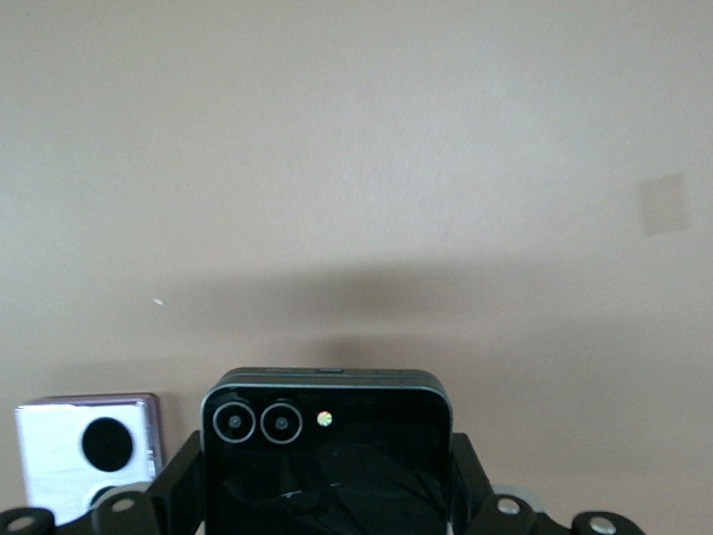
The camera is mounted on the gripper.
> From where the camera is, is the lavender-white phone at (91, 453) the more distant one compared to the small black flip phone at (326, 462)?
yes
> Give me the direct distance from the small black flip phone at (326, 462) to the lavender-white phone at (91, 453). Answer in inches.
7.8
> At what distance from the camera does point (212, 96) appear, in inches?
10.0
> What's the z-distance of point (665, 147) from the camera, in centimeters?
23.9
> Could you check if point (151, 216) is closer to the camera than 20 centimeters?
no
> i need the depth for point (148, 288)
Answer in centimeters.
26.6
